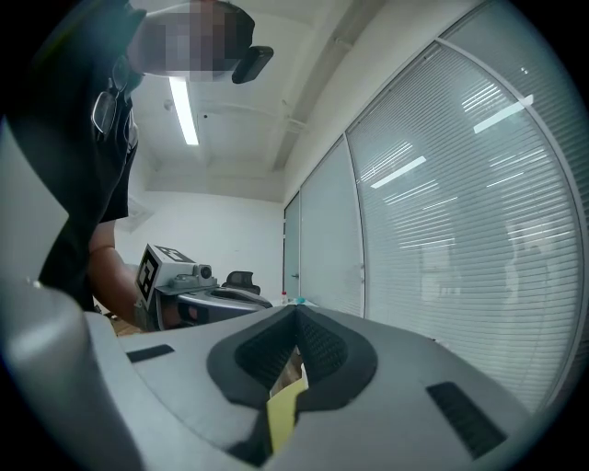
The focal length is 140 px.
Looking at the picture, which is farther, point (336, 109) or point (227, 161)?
point (227, 161)

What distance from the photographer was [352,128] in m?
1.02

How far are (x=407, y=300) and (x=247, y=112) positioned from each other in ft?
9.59

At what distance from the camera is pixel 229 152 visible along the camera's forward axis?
8.247 ft

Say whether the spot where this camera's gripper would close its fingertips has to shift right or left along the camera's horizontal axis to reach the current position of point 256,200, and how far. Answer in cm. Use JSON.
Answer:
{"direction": "left", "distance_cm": 79.6}

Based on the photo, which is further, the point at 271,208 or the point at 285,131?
the point at 271,208

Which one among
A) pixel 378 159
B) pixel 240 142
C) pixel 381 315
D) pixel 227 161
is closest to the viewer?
pixel 381 315

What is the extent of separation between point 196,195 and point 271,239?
69.67 inches

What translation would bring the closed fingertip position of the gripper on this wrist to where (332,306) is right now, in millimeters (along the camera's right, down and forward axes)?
(336, 575, 1017)

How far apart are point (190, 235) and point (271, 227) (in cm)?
159.3

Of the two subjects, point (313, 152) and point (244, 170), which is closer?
point (313, 152)

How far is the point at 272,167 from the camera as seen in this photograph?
2974 millimetres

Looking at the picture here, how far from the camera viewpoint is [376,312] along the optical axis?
722 millimetres

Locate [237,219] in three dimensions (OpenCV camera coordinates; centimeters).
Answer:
(-111.3, -31.2, 258.6)

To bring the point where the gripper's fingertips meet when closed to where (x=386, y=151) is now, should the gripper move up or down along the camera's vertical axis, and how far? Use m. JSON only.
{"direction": "up", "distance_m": 0.592}

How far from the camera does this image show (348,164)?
1069 millimetres

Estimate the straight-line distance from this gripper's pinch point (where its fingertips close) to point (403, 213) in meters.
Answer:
0.80

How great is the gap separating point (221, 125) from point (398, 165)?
272.6cm

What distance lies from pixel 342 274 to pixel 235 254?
80.83 inches

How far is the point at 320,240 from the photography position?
4.682 feet

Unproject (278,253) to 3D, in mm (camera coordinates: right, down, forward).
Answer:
(-332, 358, 2728)

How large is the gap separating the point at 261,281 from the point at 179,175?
282.4 cm

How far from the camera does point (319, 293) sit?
4.407ft

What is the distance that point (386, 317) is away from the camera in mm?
655

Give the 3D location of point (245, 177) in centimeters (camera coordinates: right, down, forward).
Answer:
(-107.8, -126.3, 278.9)

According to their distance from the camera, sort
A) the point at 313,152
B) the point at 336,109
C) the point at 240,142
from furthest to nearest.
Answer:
the point at 240,142, the point at 313,152, the point at 336,109

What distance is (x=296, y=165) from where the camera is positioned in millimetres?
2334
